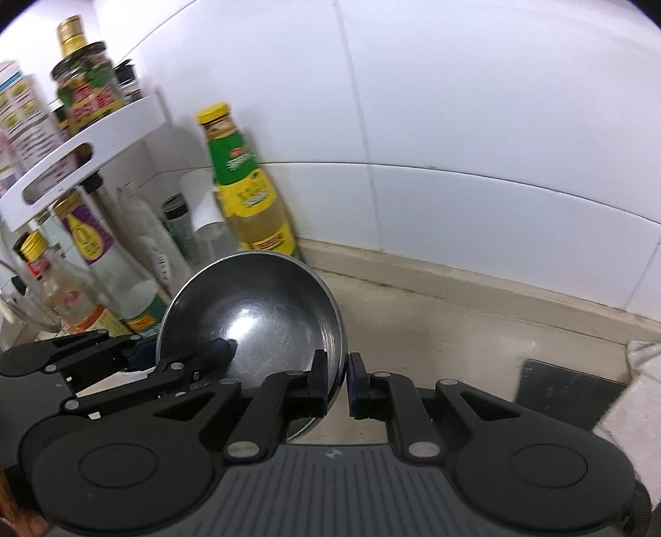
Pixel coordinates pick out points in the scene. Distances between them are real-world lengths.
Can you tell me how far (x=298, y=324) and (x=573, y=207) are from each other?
0.906 feet

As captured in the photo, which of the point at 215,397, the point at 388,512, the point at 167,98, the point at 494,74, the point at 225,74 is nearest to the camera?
the point at 388,512

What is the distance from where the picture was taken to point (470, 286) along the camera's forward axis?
34.3 centimetres

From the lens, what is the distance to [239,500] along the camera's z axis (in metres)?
0.041

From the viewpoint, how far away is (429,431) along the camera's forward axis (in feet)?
0.207

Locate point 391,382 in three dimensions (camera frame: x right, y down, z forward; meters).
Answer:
(0.019, 0.030, 0.095)

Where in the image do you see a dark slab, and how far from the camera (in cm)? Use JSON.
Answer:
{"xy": [566, 397], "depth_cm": 24.5}

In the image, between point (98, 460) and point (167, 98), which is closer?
point (98, 460)

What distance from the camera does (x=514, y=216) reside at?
27.0cm

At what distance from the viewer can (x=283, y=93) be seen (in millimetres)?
287

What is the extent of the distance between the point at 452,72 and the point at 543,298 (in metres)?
0.262

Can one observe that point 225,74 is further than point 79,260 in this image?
Yes

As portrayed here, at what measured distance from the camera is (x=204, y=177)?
1.389 feet

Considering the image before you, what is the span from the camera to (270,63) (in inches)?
10.34

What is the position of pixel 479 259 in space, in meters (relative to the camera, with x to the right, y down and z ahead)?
(0.170, -0.033, 0.331)

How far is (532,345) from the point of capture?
0.303m

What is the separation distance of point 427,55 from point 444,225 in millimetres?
184

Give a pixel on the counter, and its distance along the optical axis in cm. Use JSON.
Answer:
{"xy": [434, 331], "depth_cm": 35.1}

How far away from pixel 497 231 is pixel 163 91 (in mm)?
500
